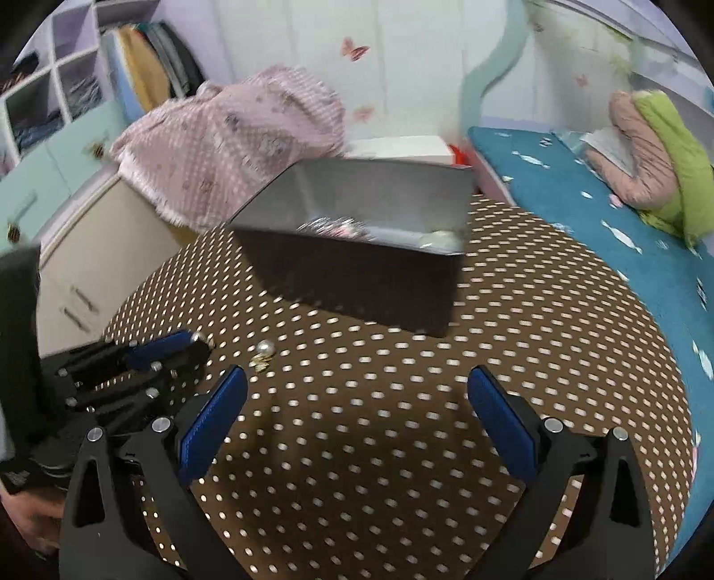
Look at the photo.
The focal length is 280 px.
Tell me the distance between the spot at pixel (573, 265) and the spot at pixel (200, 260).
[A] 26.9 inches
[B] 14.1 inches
B
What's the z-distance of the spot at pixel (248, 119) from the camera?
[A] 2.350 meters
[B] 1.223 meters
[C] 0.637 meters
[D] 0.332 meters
C
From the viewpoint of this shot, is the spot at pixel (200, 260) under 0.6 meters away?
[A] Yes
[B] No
A
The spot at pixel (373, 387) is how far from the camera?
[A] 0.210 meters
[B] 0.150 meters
B
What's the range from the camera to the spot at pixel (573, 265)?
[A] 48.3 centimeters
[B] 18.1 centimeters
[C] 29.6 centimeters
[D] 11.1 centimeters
B
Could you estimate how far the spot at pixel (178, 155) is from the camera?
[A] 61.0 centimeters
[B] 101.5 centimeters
A
